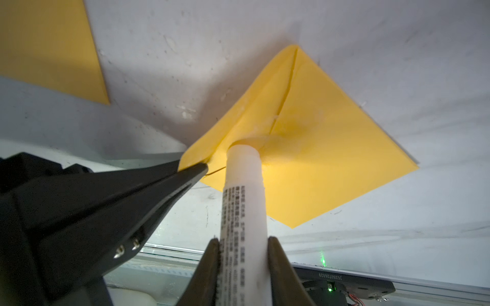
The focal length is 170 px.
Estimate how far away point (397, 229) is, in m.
0.16
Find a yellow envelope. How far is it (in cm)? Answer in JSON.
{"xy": [329, 155], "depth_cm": 11.2}
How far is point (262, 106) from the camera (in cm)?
9.4
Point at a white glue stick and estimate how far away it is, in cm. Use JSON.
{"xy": [244, 274], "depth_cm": 6.9}
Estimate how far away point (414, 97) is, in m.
0.09
